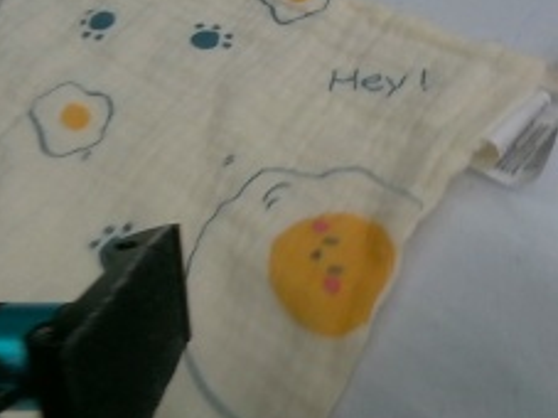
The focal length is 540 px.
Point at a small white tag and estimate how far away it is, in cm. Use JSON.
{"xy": [512, 158], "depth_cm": 15.8}
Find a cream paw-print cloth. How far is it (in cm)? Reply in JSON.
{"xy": [82, 92], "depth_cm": 18.7}
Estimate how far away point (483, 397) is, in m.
0.12
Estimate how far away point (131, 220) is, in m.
0.16
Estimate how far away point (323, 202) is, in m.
0.16
